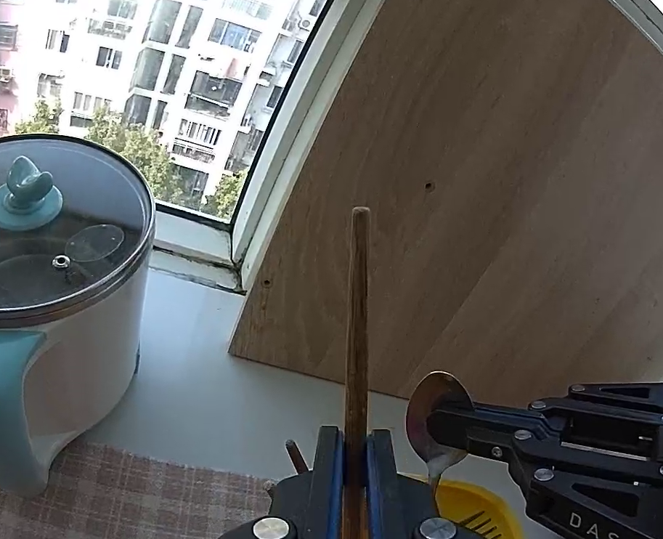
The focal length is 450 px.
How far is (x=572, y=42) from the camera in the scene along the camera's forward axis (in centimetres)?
26.2

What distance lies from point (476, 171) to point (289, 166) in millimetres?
151

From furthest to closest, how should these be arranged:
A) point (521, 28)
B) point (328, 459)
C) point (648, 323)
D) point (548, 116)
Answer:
point (648, 323), point (548, 116), point (521, 28), point (328, 459)

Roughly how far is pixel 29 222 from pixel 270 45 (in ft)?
0.83

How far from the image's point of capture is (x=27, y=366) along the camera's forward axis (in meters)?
0.17

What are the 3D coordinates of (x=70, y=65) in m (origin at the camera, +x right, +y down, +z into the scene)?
(-0.250, -0.205, 0.347)

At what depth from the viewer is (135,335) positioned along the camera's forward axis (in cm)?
28.9

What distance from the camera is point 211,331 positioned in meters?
0.40

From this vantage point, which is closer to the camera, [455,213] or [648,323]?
[455,213]

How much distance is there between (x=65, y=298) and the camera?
0.603 feet

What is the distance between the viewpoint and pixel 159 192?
0.45 metres

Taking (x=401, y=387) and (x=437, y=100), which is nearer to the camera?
(x=437, y=100)

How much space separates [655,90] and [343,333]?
34.8 centimetres

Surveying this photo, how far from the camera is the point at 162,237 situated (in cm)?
43.8

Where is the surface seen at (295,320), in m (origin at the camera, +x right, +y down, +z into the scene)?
(-0.030, 0.043, 0.375)

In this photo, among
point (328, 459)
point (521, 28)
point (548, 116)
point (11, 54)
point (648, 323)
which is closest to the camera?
point (328, 459)

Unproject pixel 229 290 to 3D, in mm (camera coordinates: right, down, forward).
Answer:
(-104, 20, 453)

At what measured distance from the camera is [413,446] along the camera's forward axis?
0.659 feet

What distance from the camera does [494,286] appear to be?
37.3cm

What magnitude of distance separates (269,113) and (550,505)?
0.38 metres

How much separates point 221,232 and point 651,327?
500 millimetres

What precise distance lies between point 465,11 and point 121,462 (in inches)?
15.24

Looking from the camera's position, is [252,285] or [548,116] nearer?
[548,116]
